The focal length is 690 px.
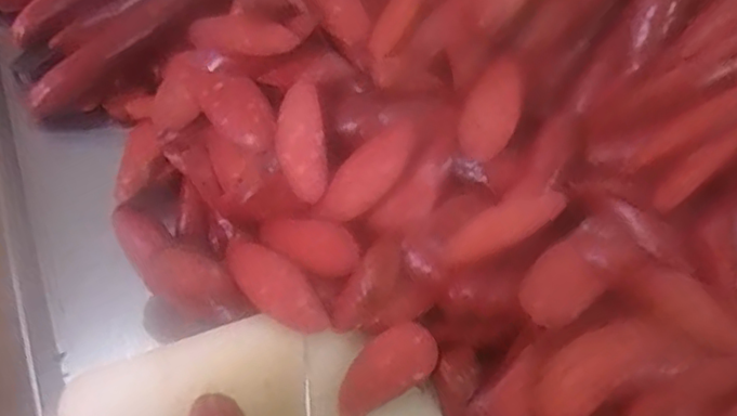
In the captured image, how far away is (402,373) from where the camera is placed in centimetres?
42.8

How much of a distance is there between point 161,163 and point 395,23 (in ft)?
0.70

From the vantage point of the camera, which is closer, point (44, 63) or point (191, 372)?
point (191, 372)

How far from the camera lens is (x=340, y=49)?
0.53 metres

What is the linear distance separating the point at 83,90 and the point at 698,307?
1.703 ft

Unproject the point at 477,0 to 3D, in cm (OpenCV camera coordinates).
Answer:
(7.6, -14.4, 48.1)

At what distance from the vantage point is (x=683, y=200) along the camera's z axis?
385 millimetres

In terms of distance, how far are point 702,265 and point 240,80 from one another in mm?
346

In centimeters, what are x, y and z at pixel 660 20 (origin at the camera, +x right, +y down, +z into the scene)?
(18.7, -12.0, 44.3)

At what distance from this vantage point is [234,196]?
0.51m

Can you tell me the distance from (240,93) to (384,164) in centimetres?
13.9

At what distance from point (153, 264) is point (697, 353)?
1.132 feet

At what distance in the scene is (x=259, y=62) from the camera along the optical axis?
52.4cm

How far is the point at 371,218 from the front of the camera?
1.524 feet

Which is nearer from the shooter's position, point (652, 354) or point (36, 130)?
point (652, 354)

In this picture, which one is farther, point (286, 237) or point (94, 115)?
point (94, 115)

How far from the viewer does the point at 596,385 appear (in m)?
0.38

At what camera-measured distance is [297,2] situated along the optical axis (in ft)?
1.77

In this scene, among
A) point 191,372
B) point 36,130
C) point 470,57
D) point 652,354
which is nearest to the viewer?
point 652,354

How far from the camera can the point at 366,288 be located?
0.44m

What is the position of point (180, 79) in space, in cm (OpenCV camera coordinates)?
(-14.9, -10.2, 54.7)

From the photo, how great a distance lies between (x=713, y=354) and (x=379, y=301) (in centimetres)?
19.4

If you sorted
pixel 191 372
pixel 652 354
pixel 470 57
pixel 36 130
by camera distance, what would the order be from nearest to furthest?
pixel 652 354 < pixel 191 372 < pixel 470 57 < pixel 36 130
